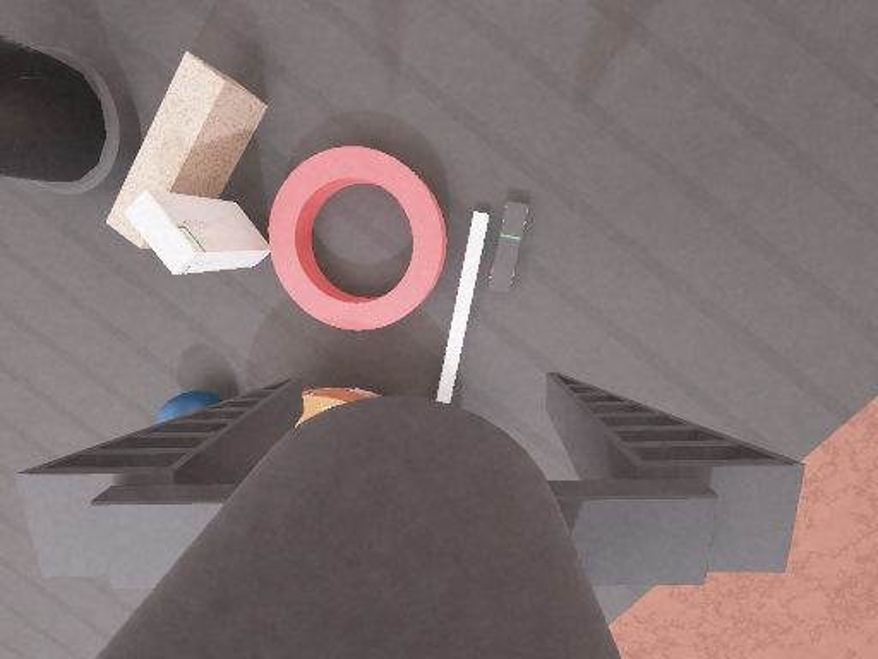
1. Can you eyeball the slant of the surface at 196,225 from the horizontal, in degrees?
90
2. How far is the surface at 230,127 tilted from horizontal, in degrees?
90
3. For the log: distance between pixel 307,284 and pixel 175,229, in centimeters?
7.7
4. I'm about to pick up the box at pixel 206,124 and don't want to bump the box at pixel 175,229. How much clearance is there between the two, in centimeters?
0.7
